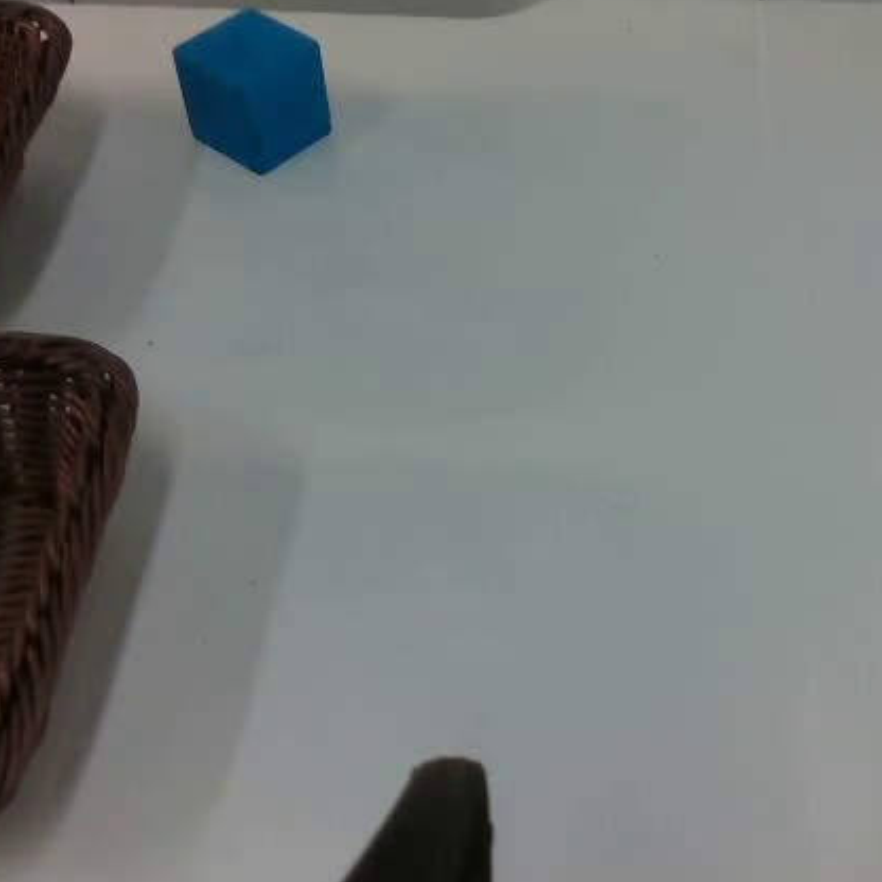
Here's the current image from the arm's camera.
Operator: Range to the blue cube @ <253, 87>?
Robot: approx. 59.3cm
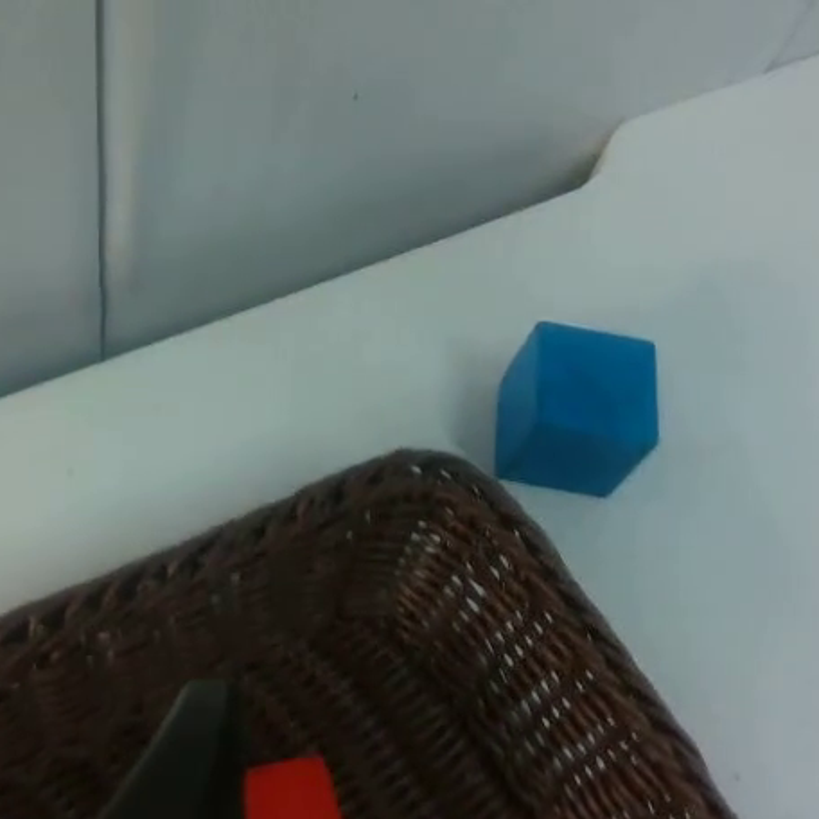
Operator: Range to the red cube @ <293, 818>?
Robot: approx. 31.6cm
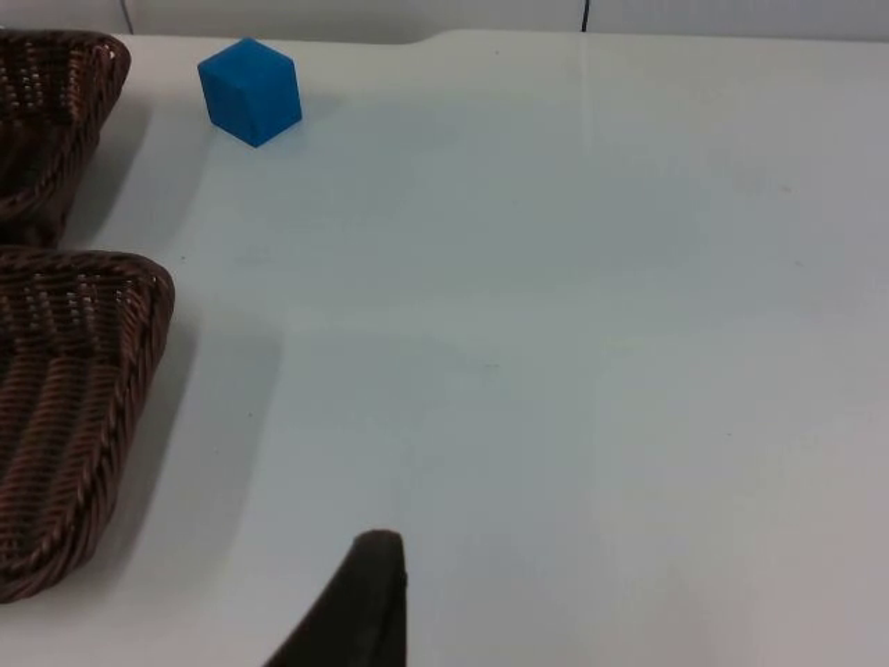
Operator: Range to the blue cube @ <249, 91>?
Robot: approx. 59.2cm
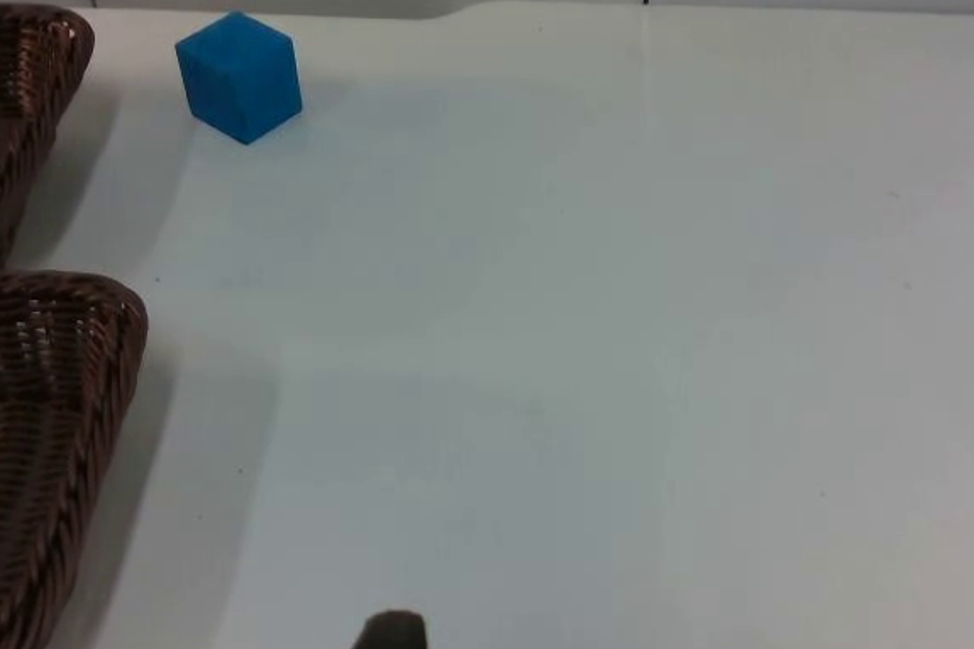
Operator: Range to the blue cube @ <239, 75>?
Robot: approx. 59.3cm
